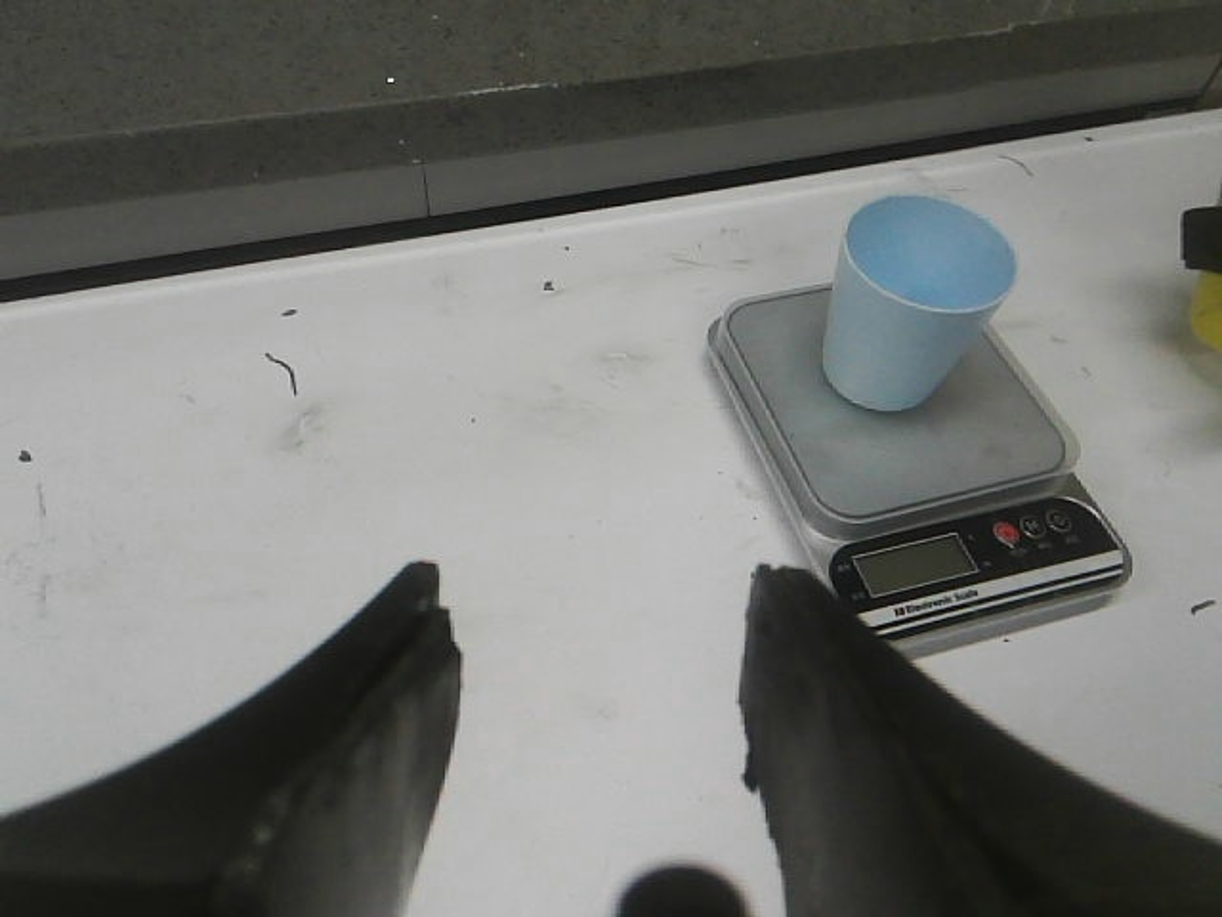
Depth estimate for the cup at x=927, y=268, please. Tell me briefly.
From the lens, the cup at x=927, y=268 is about 44.5 cm away.
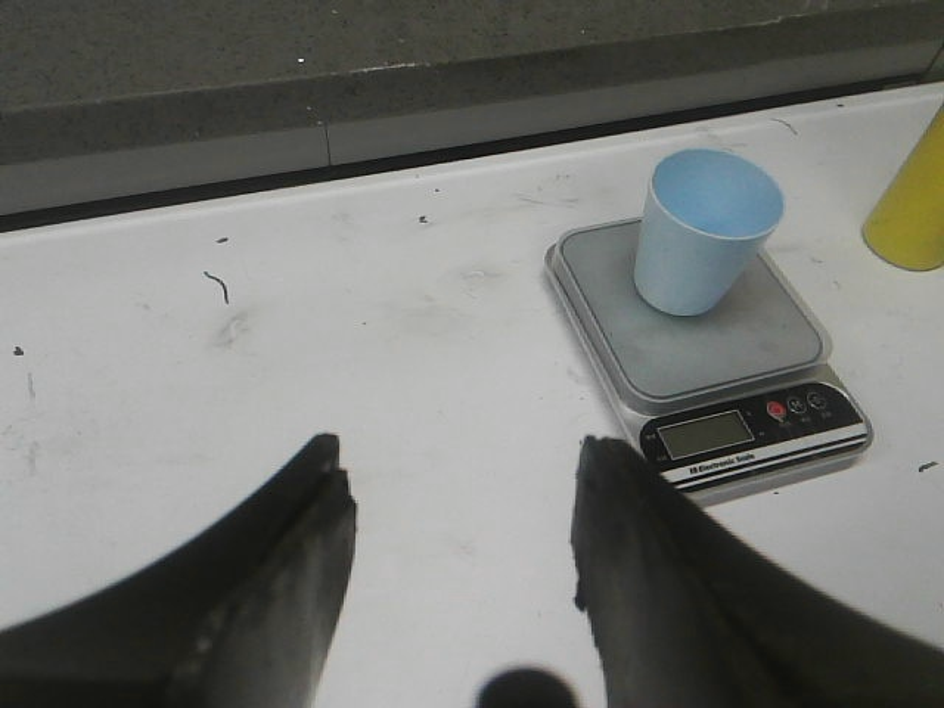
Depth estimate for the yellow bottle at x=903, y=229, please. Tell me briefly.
From the lens, the yellow bottle at x=903, y=229 is about 53.7 cm away.
